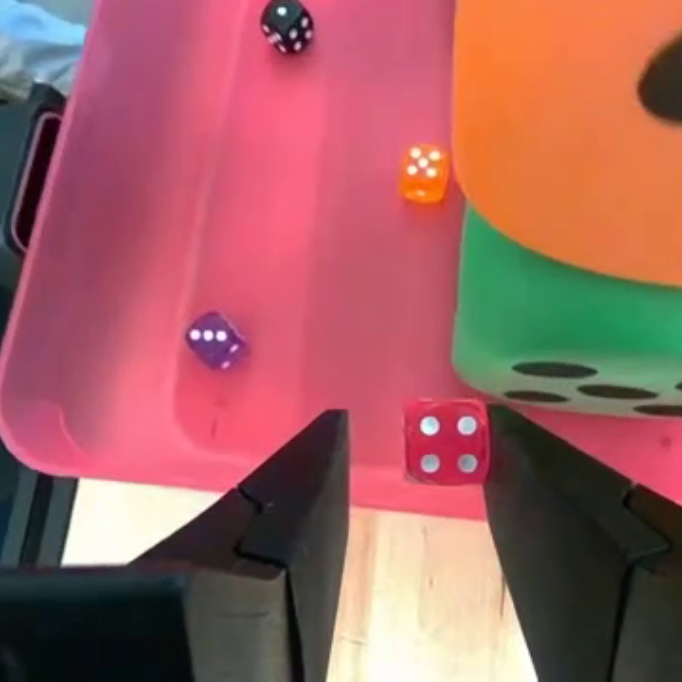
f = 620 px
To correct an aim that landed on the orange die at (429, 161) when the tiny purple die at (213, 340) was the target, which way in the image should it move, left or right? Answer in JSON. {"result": "left"}
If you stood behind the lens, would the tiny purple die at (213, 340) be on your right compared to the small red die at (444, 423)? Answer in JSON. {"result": "no"}
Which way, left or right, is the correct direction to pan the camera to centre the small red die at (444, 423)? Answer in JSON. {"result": "right"}
